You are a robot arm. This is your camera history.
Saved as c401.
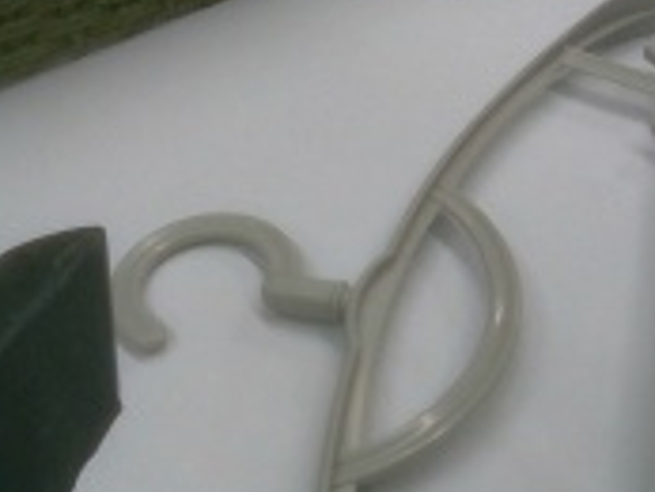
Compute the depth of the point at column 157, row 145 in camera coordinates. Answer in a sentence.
The point at column 157, row 145 has a depth from the camera of 33.6 cm.

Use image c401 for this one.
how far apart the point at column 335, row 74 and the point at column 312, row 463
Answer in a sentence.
The vector from the point at column 335, row 74 to the point at column 312, row 463 has a length of 19.4 cm.

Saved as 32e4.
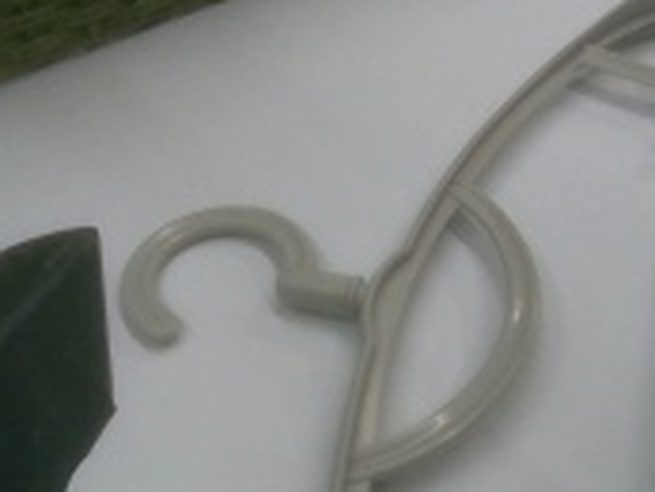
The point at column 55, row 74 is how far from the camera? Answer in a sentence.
The point at column 55, row 74 appears at a camera distance of 36.9 cm.

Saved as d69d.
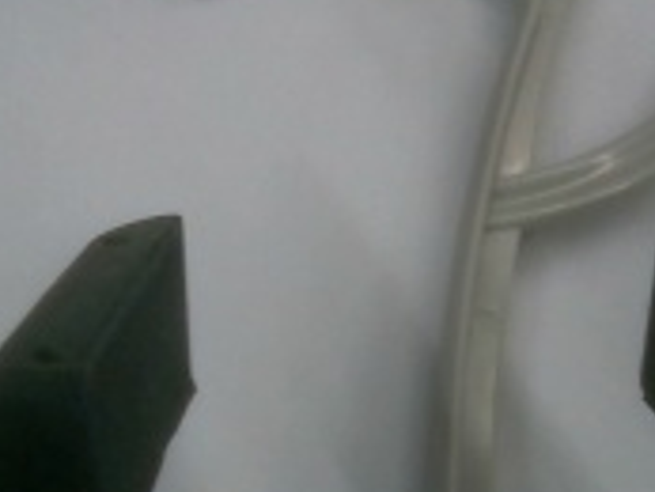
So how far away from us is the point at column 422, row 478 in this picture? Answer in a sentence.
From where the picture was taken, the point at column 422, row 478 is about 13.4 cm away.

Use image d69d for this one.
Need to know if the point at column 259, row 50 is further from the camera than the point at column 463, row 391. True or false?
True

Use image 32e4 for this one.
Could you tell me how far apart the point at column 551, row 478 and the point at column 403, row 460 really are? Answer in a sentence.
The point at column 403, row 460 lies at a distance from the point at column 551, row 478 of about 4.1 cm.

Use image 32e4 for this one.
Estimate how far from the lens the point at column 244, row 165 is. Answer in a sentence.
The depth of the point at column 244, row 165 is 31.9 cm.

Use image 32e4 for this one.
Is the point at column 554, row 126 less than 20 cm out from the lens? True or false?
False

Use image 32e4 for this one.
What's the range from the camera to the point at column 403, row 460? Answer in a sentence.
In camera coordinates, the point at column 403, row 460 has a depth of 21.7 cm.

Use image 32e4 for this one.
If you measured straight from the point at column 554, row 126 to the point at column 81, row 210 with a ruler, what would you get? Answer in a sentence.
The 3D distance between the point at column 554, row 126 and the point at column 81, row 210 comes to 18.7 cm.

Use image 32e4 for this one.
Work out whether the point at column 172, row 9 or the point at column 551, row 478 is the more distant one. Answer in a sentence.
Between the point at column 172, row 9 and the point at column 551, row 478, the more distant from the lens is the point at column 172, row 9.

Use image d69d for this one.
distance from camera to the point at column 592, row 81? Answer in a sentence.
Along the camera's viewing axis, the point at column 592, row 81 is 15.9 cm out.

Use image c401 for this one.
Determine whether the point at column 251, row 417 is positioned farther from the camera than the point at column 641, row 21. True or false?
False

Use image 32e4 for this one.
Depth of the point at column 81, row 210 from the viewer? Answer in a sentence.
The distance between the lens and the point at column 81, row 210 is 30.5 cm.

